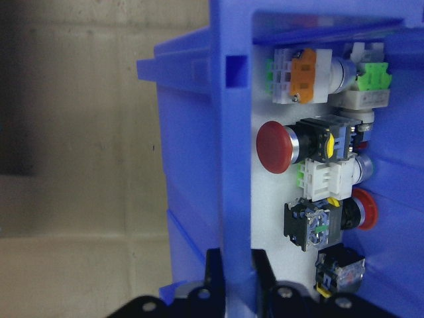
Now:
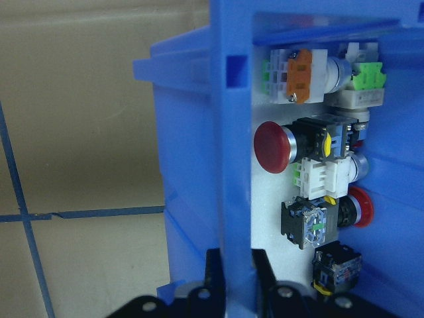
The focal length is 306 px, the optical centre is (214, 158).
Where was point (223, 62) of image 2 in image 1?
moved
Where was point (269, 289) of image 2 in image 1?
on the gripper
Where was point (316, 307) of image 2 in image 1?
on the gripper
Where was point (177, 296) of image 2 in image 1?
on the gripper
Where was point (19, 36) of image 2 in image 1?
out of view
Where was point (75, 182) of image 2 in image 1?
out of view
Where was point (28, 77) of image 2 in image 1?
out of view
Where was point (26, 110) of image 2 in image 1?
out of view
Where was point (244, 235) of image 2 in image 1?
moved
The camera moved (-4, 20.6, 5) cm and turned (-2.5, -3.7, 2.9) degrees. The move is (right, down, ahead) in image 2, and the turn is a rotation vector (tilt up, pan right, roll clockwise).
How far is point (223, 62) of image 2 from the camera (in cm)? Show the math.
Same point in image 1: it moved, so can't triangulate
Depth by eye ≈ 10.2 cm
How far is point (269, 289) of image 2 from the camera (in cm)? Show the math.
Same point in image 1: it moves with the camera, so can't triangulate
Depth by eye ≈ 11.7 cm
